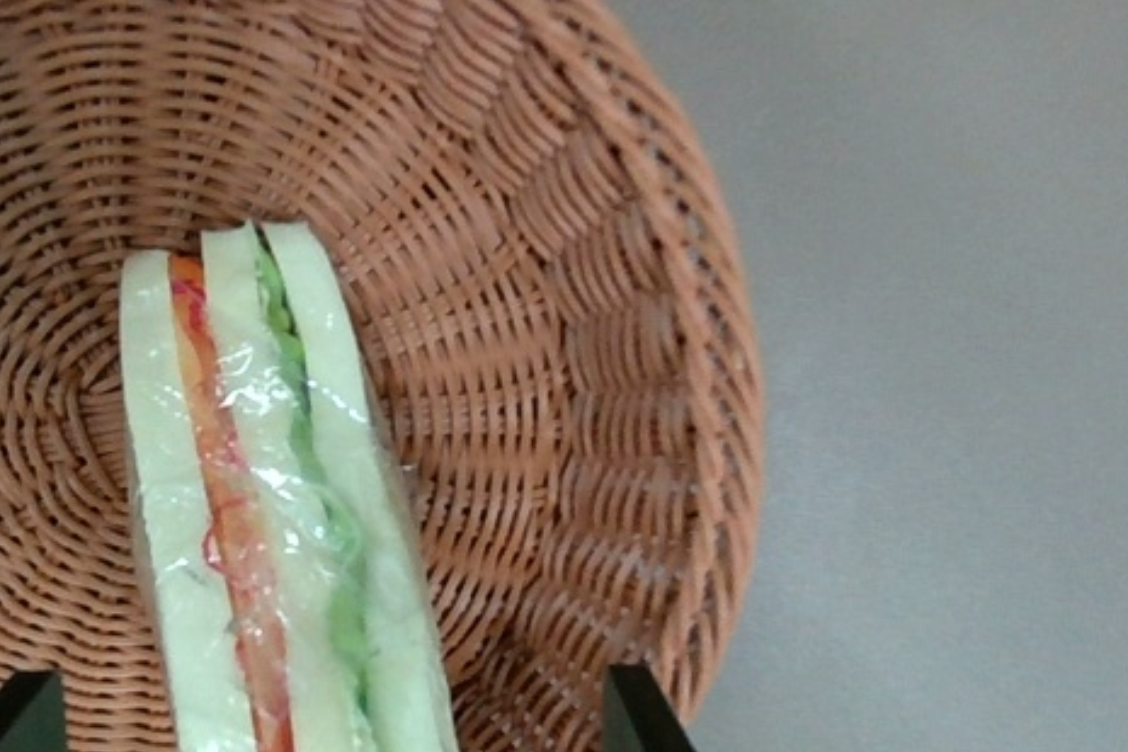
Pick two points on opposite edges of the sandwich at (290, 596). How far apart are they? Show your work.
Actual span ≈ 5.0 cm
Edge pixels: (155, 621), (423, 573)
Span in the image = √((423 − 155)² + (621 − 573)²) = 272 px
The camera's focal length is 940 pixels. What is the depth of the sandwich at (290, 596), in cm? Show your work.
Depth = focal length × actual span / span in the image = 940 × 5.0 / 272 = 17.3 cm
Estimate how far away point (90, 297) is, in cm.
24.1
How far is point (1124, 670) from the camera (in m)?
0.285
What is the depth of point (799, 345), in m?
0.267
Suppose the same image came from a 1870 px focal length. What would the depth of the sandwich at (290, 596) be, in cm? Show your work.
Depth = focal length × actual span / span in the image = 1870 × 5.0 / 272 = 34.4 cm
